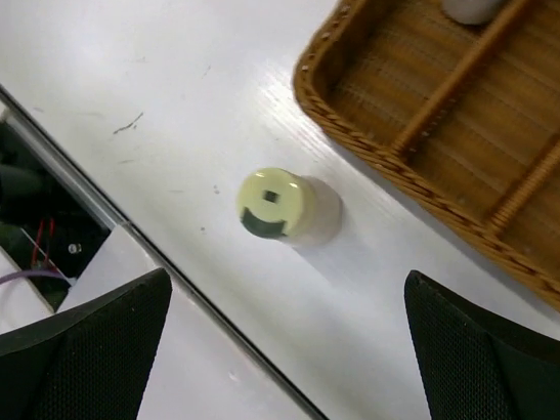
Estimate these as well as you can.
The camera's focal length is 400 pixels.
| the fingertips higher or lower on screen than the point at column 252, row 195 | lower |
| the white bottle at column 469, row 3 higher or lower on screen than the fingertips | higher |
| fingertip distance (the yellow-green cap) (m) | 0.12 |
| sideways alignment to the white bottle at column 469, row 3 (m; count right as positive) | 0.13 |
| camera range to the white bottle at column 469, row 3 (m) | 0.30 |
